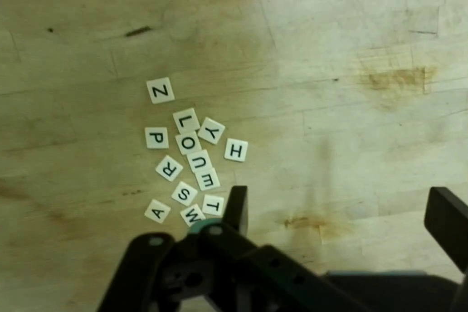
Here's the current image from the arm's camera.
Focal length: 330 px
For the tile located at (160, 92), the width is 0.019 m.
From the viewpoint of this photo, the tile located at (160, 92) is 0.277 m away.
